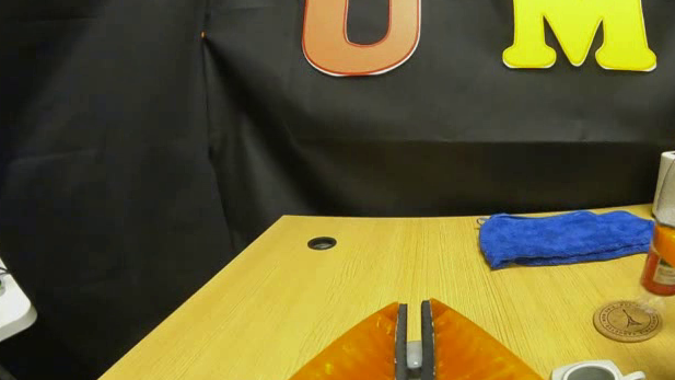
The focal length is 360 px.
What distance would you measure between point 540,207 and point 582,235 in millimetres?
180

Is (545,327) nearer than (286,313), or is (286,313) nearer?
(545,327)

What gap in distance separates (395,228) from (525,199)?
27.3 cm

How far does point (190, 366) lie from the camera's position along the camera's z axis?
0.994 ft

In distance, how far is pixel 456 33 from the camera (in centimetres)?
59.3

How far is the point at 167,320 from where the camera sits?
0.381 m

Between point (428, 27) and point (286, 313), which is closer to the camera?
point (286, 313)

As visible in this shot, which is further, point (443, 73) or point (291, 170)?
point (291, 170)

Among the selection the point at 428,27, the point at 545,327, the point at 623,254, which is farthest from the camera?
the point at 428,27

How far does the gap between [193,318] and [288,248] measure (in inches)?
9.63

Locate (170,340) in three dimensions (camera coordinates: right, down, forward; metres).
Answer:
(-0.210, 0.202, 0.343)

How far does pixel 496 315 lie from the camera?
35.5cm

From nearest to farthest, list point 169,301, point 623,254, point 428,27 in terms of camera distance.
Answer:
point 623,254
point 428,27
point 169,301

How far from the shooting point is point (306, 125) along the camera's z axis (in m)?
0.728

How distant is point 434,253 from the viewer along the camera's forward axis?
0.536 m

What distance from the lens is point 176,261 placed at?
0.743 m

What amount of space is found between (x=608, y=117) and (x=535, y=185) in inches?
8.79

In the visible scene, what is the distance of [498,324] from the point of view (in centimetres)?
33.9

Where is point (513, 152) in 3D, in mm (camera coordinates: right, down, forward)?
(334, -78, 596)

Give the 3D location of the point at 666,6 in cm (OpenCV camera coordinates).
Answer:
(66.7, -43.8, 37.1)

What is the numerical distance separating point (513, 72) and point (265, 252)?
597 millimetres

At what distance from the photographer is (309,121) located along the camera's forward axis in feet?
2.375

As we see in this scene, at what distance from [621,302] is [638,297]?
0.031 meters
